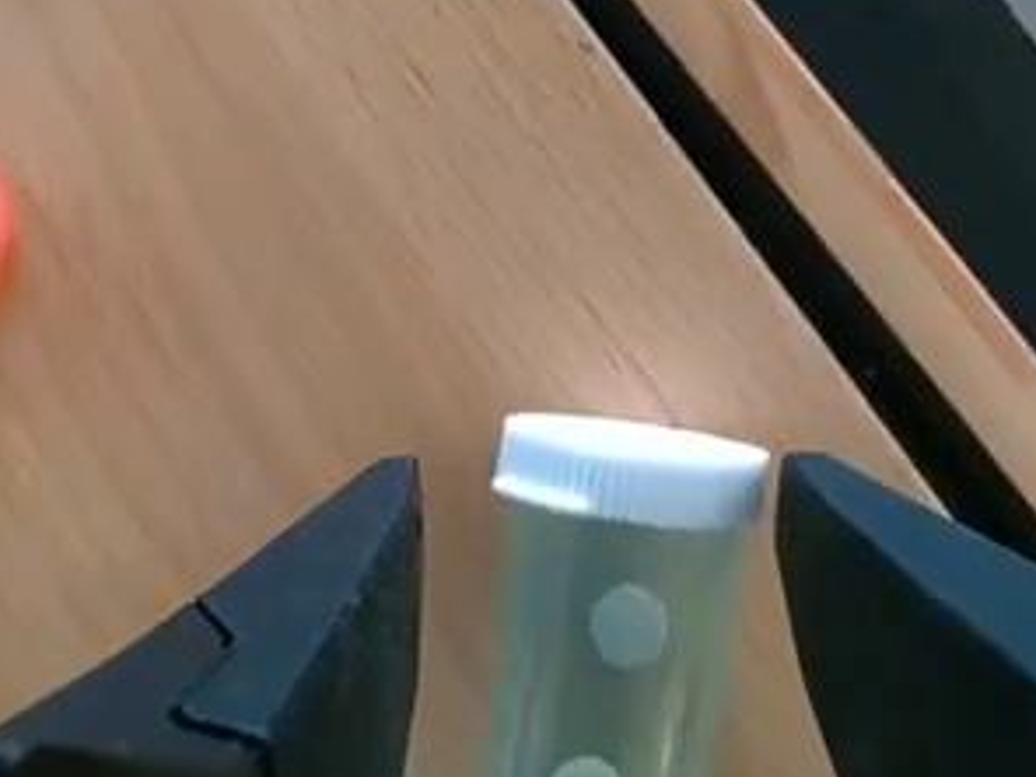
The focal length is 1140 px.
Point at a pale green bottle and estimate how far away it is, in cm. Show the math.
Pixel: (603, 722)
Opposite edges: (503, 672), (723, 686)
Size in the image = √((723 - 503)² + (686 - 672)²) = 220 px
Actual size ≈ 2.3 cm
Depth = focal length · actual size / size in the image = 1140 · 2.3 / 220 = 11.9 cm
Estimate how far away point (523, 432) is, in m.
0.11
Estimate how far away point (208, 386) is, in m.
0.13
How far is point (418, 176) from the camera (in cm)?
13.3
